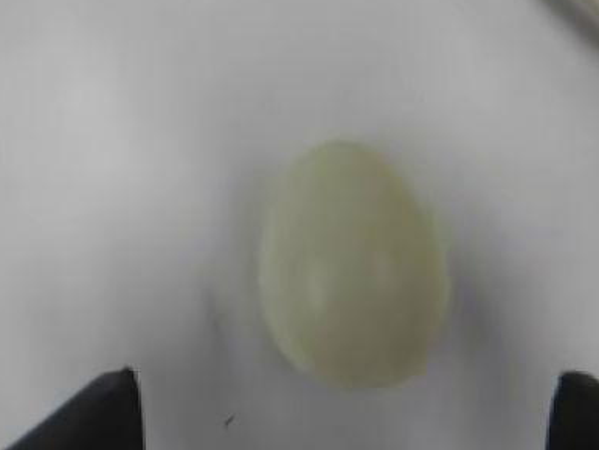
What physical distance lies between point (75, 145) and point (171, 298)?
47 millimetres

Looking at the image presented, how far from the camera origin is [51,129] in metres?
0.200

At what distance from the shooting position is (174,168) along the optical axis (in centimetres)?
20.3

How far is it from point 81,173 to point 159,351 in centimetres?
5.2

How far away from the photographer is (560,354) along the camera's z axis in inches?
8.65

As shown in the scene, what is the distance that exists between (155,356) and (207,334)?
15 mm

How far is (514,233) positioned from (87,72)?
12.4 cm

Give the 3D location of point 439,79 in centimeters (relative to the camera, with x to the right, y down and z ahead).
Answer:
(3.9, -4.0, 20.8)

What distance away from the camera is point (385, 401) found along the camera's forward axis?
216 millimetres

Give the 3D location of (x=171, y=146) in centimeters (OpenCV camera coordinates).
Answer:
(-3.4, -2.1, 20.3)

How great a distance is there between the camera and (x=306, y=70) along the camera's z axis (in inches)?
8.04

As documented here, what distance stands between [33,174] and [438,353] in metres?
0.120

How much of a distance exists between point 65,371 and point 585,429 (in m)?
0.145

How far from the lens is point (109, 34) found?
0.199 metres

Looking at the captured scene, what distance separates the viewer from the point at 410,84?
0.207 m

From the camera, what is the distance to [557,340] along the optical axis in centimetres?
21.9

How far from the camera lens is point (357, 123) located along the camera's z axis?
0.206 metres

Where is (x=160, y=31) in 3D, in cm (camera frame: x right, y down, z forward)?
(-3.6, -5.0, 20.0)
